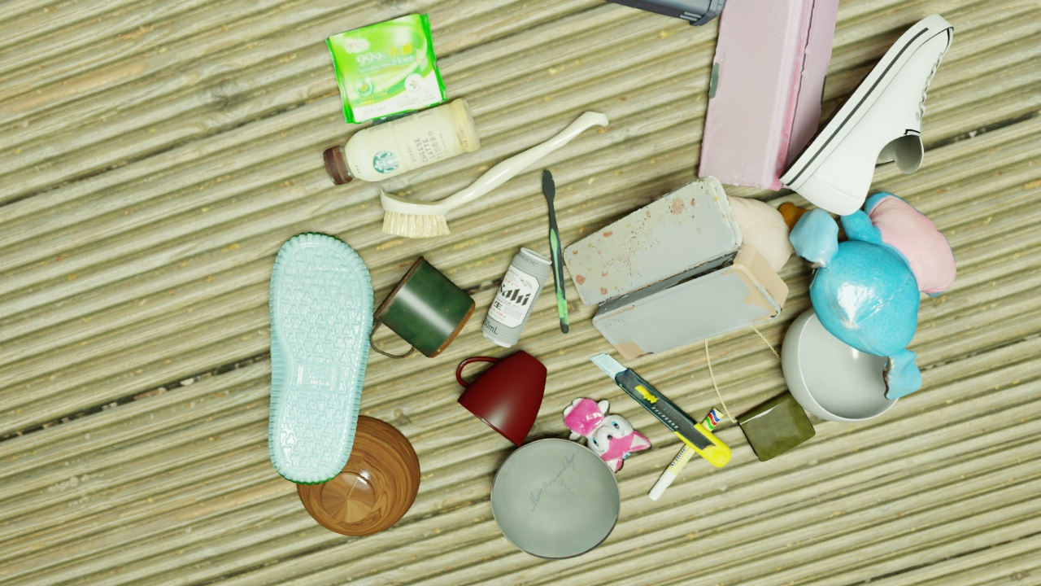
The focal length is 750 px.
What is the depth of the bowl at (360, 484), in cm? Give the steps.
Edge pixels: (406, 438), (325, 528)
Actual size across the line of sight ≈ 14.0 cm
Size in pixels = √((406 - 325)² + (528 - 438)²) = 121 px
Distance = focal length × actual size / size in pixels = 750 × 14.0 / 121 = 86.8 cm
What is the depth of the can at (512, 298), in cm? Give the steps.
Edge pixels: (537, 252), (494, 343)
Actual size across the line of sight ≈ 11.2 cm
Size in pixels = √((537 - 494)² + (343 - 252)²) = 101 px
Distance = focal length × actual size / size in pixels = 750 × 11.2 / 101 = 83.2 cm
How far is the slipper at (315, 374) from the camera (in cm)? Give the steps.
Edge pixels: (317, 232), (317, 484)
Actual size across the line of sight ≈ 28.1 cm
Size in pixels = 484 - 232 = 252 px
Distance = focal length × actual size / size in pixels = 750 × 28.1 / 252 = 83.6 cm
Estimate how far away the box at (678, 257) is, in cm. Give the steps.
Edge pixels: (592, 323), (789, 230)
Actual size across the line of sight ≈ 22.3 cm
Size in pixels = √((789 - 592)² + (323 - 230)²) = 218 px
Distance = focal length × actual size / size in pixels = 750 × 22.3 / 218 = 76.7 cm
